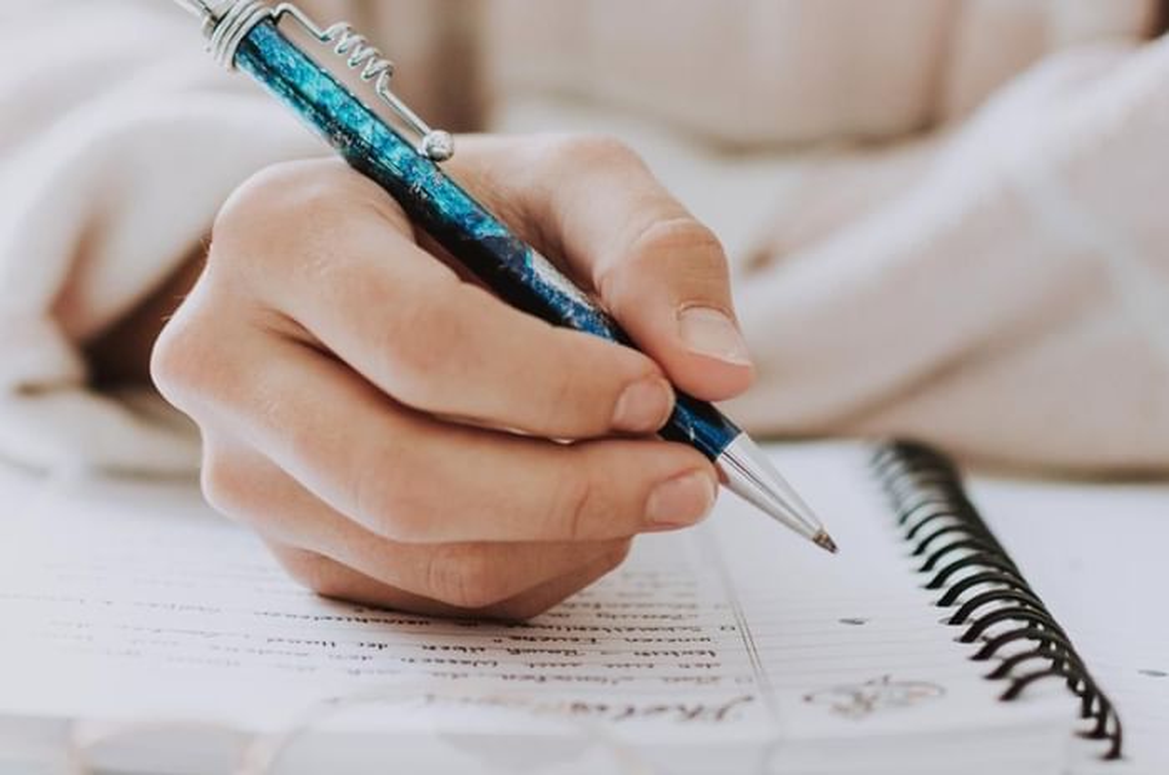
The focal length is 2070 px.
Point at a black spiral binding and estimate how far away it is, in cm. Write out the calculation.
Pixel: (986, 585)
Edge pixels: (882, 445), (1113, 759)
Size in pixels = √((1113 - 882)² + (759 - 445)²) = 390 px
True size ≈ 6.8 cm
Distance from the camera = focal length × true size / size in pixels = 2070 × 6.8 / 390 = 36.1 cm
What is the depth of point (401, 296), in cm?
31.2
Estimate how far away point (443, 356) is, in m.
0.31
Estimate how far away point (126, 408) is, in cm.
44.1
